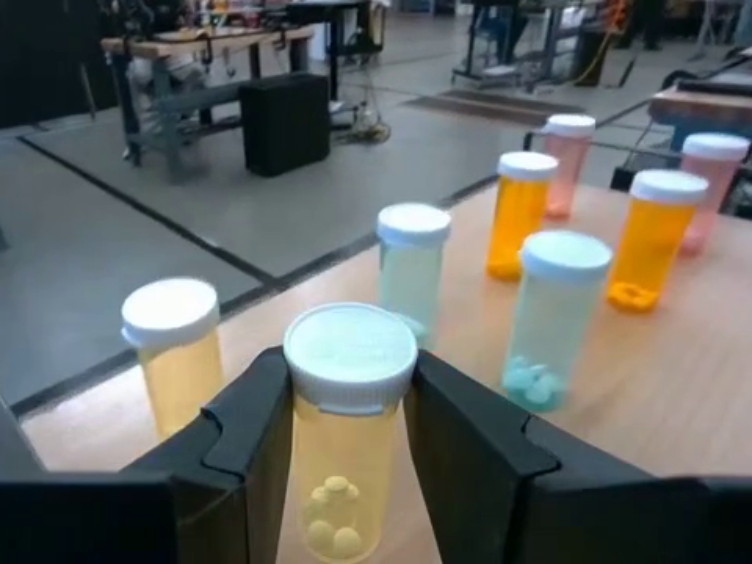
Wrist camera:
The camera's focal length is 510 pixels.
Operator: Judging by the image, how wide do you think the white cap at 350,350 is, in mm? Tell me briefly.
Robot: For the white cap at 350,350, the width is 25 mm.
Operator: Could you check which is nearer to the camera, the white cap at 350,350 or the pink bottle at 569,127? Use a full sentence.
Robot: The white cap at 350,350 and the pink bottle at 569,127 differ in depth, and the closer of them is the white cap.
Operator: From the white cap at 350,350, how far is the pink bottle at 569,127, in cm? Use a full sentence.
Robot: The straight-line distance between the white cap at 350,350 and the pink bottle at 569,127 is 26.9 cm.
